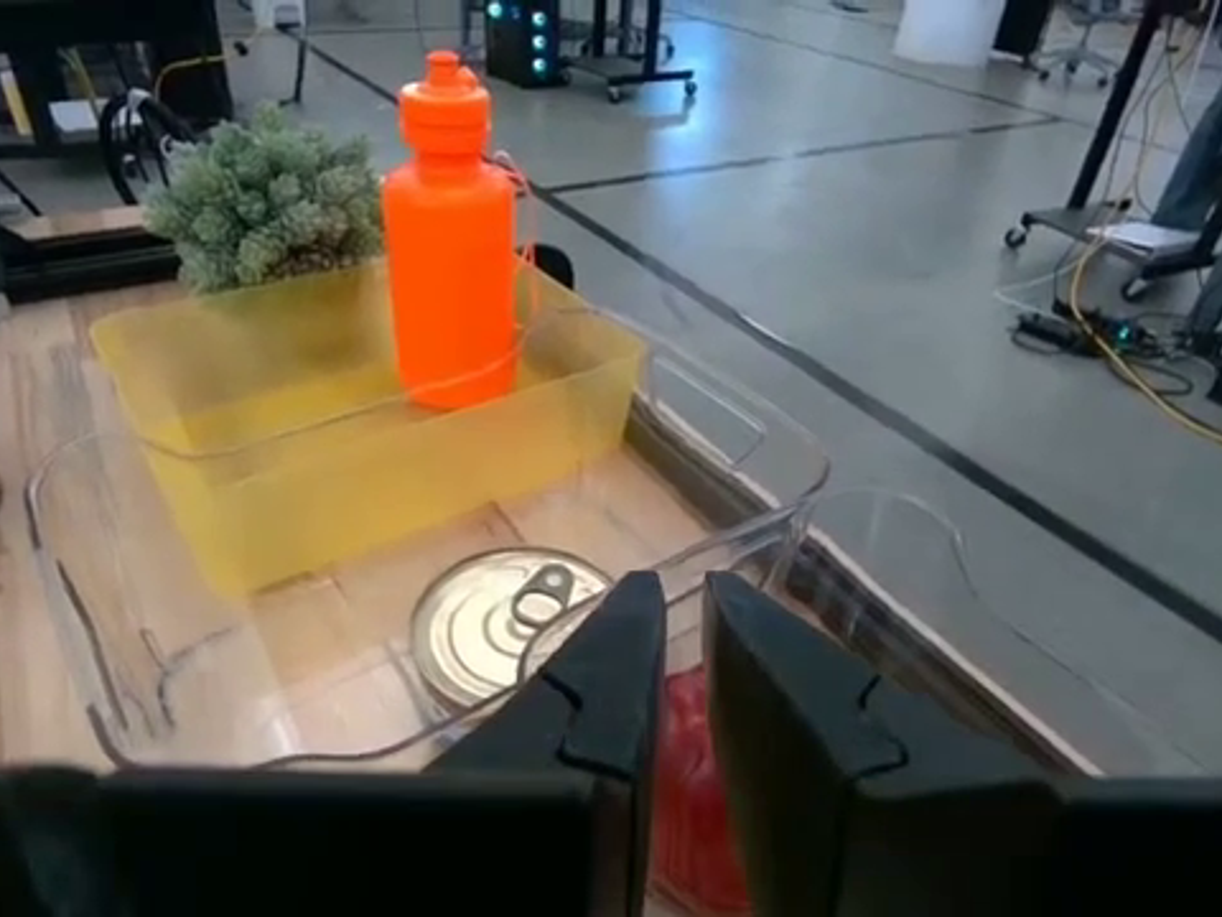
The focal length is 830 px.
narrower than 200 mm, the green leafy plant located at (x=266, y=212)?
yes
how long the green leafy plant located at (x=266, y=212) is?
135 mm.
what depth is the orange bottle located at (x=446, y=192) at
It's roughly 439 mm from the lens.
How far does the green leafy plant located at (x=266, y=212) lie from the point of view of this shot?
The green leafy plant located at (x=266, y=212) sits about 485 mm away.
